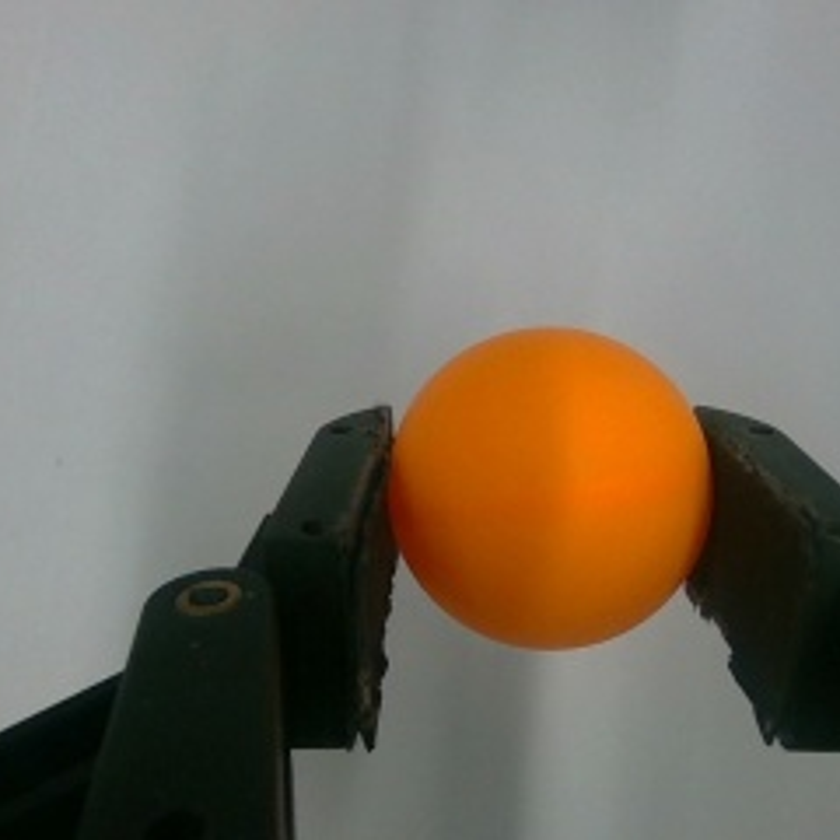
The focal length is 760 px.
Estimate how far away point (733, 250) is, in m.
0.188
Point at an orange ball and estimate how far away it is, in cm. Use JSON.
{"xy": [551, 484], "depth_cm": 7.3}
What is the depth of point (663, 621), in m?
0.180
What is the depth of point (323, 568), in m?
0.064
